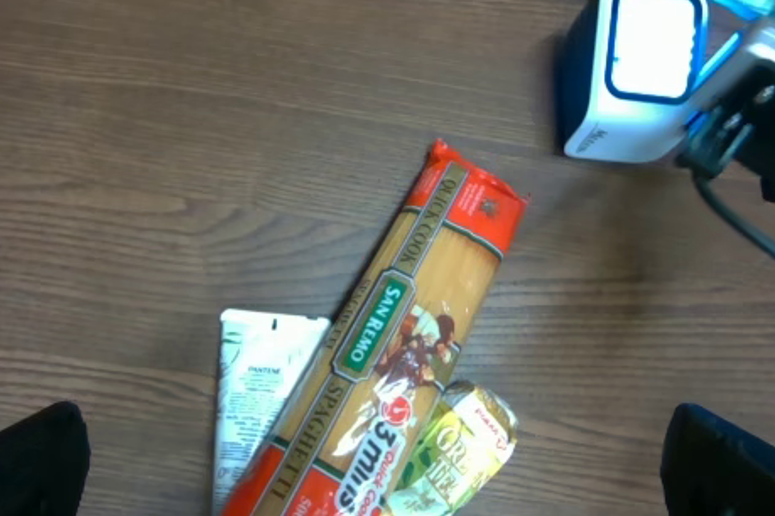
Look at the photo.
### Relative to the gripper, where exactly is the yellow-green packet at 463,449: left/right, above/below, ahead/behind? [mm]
right by 60 / down by 194 / forward by 178

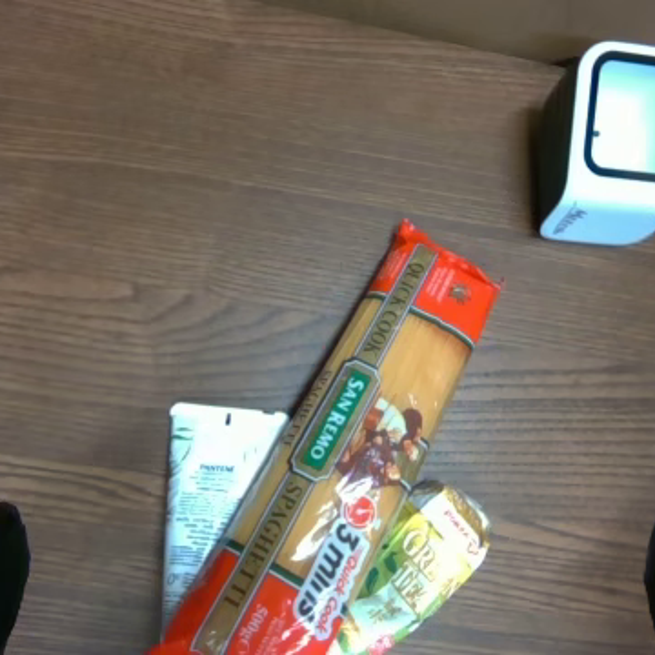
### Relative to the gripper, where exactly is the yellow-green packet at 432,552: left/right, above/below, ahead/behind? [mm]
right by 60 / down by 194 / forward by 179

